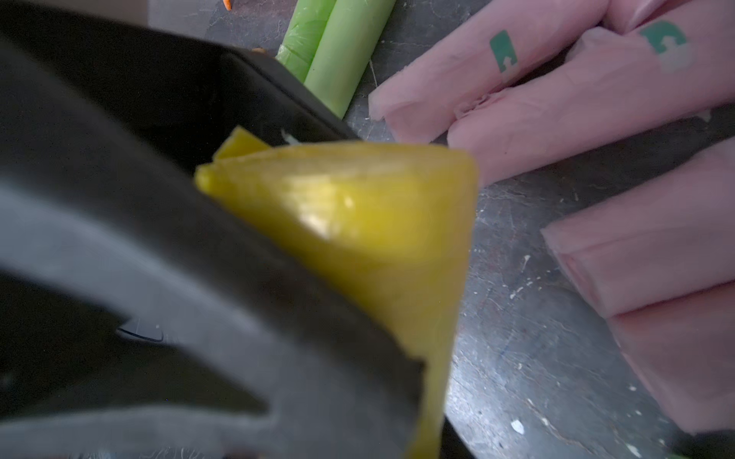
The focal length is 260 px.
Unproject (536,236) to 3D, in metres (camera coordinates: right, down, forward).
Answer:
(0.124, 0.004, 0.174)

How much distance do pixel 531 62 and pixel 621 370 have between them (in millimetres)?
175

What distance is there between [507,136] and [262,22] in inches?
14.79

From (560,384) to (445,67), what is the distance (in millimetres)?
204

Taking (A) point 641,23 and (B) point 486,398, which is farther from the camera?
(B) point 486,398

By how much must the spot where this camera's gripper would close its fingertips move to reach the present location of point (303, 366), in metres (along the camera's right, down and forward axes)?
(-0.008, -0.033, -0.059)

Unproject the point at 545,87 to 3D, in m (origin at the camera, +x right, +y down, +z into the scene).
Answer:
(0.106, -0.073, 0.141)

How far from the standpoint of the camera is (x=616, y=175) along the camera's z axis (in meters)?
0.156

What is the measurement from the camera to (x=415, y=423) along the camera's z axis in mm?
40

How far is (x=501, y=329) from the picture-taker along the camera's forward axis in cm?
18.0

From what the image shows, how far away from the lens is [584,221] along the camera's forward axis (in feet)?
0.440

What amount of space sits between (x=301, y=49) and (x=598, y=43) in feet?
0.748

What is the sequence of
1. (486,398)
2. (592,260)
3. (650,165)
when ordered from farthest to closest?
(486,398) → (650,165) → (592,260)

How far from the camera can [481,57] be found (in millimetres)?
160

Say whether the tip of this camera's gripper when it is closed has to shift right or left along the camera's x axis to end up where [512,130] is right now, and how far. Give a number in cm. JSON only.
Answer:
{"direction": "right", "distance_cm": 9.1}

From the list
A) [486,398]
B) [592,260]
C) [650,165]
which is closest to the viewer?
[592,260]

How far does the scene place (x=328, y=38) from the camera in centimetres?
23.4

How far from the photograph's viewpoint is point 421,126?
0.590 feet

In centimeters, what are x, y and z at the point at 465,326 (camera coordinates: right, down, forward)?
(8.4, 6.7, 19.2)

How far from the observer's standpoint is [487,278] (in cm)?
18.7

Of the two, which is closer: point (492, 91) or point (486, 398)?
point (492, 91)

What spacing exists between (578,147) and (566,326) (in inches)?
4.04

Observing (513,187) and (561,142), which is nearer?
(561,142)

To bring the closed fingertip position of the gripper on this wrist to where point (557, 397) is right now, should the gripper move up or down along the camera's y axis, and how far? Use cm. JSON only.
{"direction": "down", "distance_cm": 4.7}

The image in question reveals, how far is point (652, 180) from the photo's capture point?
12.9 centimetres

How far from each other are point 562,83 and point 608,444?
192mm

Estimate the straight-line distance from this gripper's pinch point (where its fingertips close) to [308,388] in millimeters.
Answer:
65
